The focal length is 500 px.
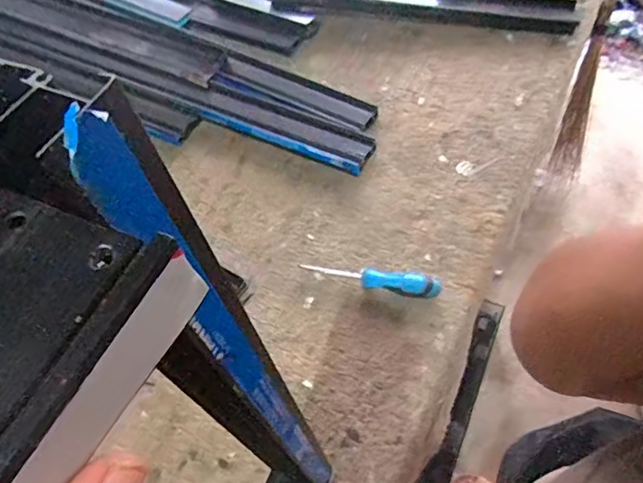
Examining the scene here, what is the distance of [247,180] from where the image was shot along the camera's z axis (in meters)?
0.88

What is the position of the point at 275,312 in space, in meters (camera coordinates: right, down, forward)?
(-0.063, 0.106, 0.741)

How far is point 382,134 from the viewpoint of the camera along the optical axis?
0.87m

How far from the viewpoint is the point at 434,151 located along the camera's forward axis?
837 millimetres

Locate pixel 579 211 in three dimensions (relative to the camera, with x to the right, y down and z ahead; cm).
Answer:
(89.8, -10.3, 166.9)

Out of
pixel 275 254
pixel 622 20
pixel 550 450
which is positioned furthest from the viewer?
pixel 622 20

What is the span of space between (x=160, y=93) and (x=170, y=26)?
184mm

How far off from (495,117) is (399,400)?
51.4 cm

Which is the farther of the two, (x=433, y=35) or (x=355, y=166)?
(x=433, y=35)

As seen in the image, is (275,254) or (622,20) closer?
(275,254)

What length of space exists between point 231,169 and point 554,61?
0.63m

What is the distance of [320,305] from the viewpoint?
2.398 ft

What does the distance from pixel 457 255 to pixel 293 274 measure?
0.25 meters

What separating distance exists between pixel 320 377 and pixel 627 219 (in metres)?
1.50

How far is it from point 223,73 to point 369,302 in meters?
0.52

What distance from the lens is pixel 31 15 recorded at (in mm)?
1142

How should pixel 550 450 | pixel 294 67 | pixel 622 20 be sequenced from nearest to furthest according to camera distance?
pixel 550 450
pixel 294 67
pixel 622 20

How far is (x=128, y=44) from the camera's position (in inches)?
41.29

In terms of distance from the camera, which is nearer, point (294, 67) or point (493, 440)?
point (294, 67)

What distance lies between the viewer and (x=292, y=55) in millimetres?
993

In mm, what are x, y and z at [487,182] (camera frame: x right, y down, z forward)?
(268, -92, 790)

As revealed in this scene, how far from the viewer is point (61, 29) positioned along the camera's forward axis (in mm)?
1104

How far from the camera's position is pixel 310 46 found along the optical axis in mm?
991
